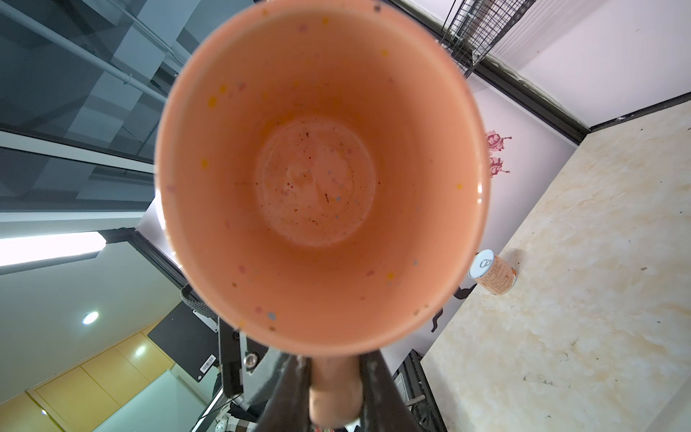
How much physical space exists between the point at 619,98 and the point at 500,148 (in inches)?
9.27

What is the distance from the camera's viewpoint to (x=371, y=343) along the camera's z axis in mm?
64

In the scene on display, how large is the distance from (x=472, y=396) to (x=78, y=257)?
0.927 meters

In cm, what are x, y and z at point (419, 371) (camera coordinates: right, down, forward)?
(21.6, 39.8, 61.7)

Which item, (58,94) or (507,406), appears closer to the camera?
(507,406)

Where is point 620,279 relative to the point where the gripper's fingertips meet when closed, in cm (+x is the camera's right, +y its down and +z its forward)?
(41.4, 5.0, 25.5)

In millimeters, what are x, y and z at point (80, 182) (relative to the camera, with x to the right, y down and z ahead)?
(-2104, -174, 1995)

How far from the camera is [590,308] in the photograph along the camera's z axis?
36.0 centimetres

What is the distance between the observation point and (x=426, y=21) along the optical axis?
0.693m

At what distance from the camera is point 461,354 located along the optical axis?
529mm

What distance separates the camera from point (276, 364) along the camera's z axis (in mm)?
113

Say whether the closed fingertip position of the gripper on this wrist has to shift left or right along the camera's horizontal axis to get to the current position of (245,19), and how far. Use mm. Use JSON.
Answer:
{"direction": "left", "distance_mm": 21}

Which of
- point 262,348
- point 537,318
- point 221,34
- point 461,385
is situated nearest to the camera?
point 221,34

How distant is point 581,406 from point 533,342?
11.0 cm

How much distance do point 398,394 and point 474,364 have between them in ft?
1.820

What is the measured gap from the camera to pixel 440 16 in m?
0.667

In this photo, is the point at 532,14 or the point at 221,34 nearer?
the point at 221,34

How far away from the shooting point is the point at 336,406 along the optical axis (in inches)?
2.92

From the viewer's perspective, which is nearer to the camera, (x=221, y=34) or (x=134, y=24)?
(x=221, y=34)

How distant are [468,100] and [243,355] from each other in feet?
0.548

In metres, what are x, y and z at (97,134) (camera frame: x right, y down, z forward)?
(-1.839, -0.511, 1.869)

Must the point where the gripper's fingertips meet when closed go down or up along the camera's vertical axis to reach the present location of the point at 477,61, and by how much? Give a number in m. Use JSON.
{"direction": "up", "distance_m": 0.350}

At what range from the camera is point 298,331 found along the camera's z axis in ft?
0.221

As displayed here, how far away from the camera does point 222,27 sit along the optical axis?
60 mm

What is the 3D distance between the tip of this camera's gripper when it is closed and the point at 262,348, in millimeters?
76

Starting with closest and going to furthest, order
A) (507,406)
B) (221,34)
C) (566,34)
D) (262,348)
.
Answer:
1. (221,34)
2. (262,348)
3. (507,406)
4. (566,34)

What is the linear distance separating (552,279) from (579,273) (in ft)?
0.142
